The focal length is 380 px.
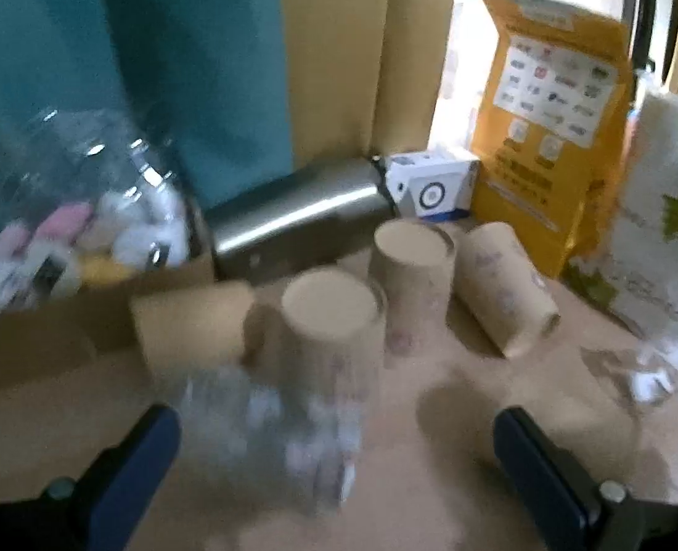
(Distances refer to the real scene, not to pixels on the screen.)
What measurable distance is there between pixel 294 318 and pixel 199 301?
0.257 ft

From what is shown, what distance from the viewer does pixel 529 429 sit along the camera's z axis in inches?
3.58

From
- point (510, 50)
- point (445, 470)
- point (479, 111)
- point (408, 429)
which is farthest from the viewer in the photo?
point (479, 111)

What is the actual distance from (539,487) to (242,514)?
0.546 feet

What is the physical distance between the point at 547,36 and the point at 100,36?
1.261 feet

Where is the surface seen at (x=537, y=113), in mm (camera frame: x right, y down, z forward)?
(184, -155, 297)

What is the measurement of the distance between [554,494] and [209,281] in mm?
248

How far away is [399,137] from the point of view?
362mm

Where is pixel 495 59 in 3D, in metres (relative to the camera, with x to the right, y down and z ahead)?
(0.160, -0.226, 0.322)

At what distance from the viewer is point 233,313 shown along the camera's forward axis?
23.2cm

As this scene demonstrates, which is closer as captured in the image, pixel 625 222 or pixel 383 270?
pixel 383 270

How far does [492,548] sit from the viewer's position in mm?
160

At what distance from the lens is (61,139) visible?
0.219 m

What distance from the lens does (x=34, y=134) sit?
0.207 metres

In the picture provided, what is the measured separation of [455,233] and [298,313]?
0.868 feet

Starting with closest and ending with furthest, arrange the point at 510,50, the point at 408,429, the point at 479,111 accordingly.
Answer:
the point at 408,429
the point at 510,50
the point at 479,111

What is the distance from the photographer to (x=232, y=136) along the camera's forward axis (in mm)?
277

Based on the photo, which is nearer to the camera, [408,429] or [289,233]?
[408,429]

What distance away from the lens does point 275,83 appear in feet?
0.849

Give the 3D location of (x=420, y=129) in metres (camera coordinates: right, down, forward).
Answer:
(0.084, -0.153, 0.367)

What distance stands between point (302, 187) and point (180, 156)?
10.7cm

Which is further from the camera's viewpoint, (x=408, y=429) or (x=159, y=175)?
(x=159, y=175)

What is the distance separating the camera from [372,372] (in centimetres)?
20.3
